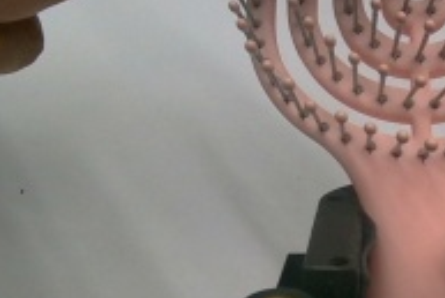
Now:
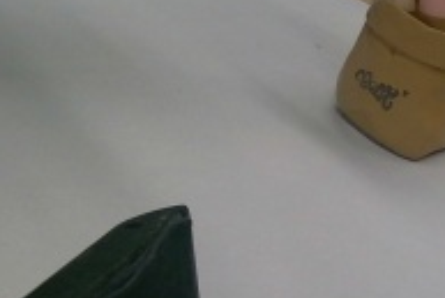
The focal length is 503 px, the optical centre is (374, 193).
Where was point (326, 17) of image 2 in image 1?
hidden
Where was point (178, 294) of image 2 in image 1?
on the gripper
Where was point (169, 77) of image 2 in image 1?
[287, 155]
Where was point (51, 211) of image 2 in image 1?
out of view
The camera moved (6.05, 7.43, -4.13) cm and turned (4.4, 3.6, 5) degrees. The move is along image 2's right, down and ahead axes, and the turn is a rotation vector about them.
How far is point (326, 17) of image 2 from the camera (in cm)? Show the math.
Same point in image 1: hidden, so can't triangulate
Estimated depth ≈ 46.7 cm
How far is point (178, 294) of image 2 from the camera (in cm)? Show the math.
Same point in image 1: it moves with the camera, so can't triangulate
Estimated depth ≈ 8.2 cm
